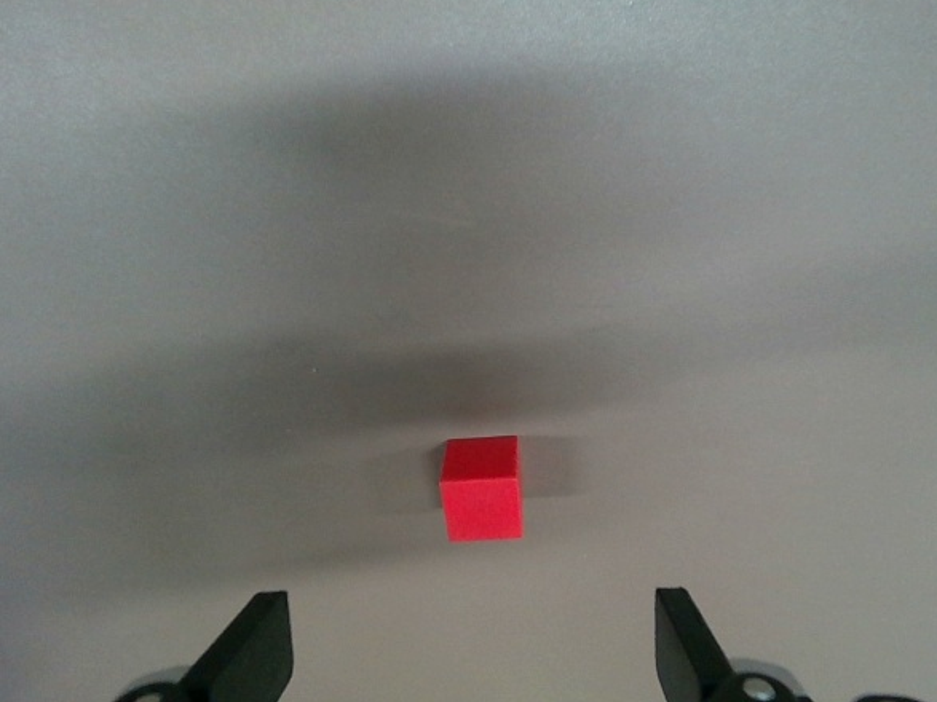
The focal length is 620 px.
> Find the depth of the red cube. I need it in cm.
27.5 centimeters
